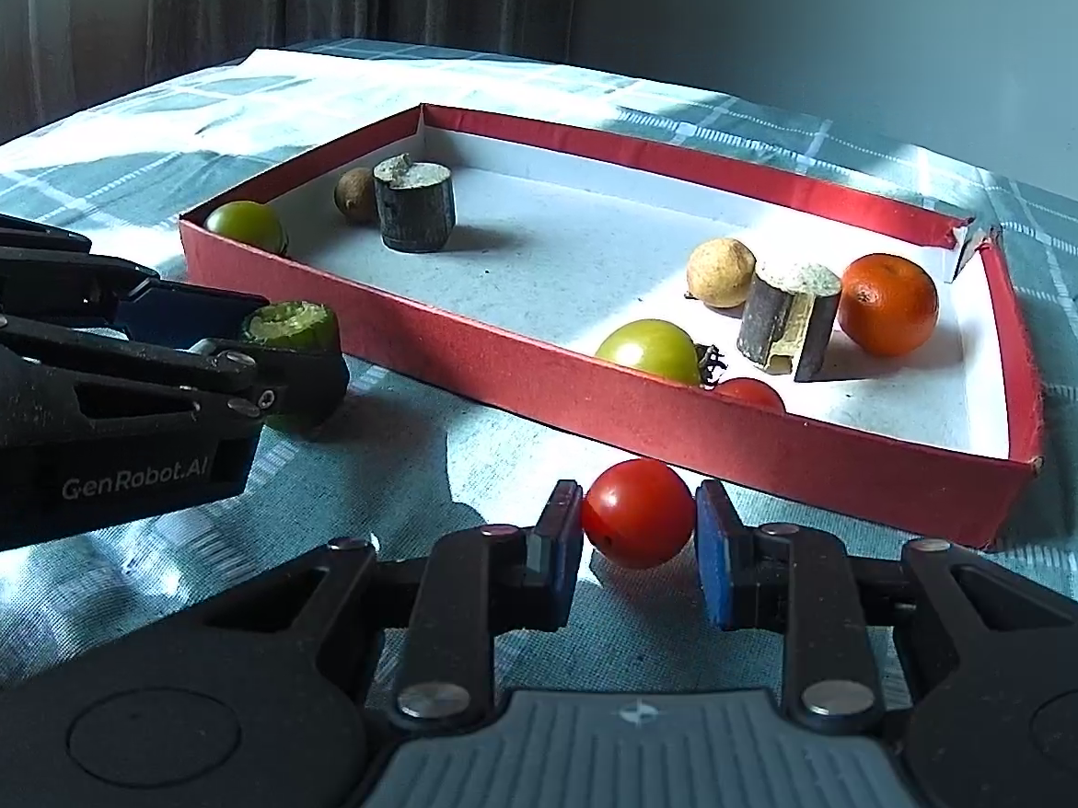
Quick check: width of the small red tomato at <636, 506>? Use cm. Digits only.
2.3
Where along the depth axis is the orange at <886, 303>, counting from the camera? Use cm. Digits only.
25.0
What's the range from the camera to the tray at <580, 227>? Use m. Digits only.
0.325
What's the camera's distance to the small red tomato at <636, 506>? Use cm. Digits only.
13.6
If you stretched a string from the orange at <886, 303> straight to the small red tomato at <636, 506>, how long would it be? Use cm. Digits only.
15.6
